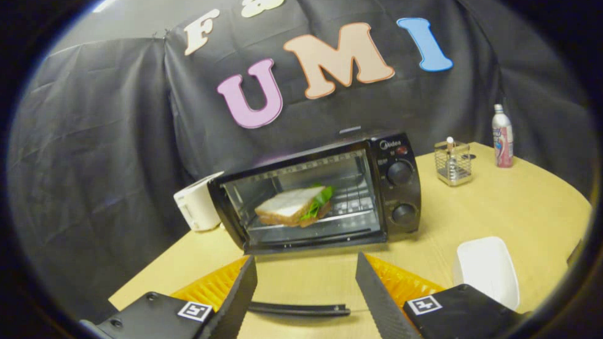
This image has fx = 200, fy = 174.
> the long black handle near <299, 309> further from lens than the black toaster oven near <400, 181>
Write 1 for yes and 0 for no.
0
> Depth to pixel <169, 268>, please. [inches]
15.4 inches from the camera.
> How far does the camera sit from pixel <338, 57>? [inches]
It's 25.6 inches away.
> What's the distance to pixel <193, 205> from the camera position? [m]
It's roughly 0.594 metres from the lens.
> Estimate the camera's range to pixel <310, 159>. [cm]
29.6 centimetres from the camera.
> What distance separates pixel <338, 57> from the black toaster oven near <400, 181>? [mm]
Roughly 649 millimetres in a straight line.
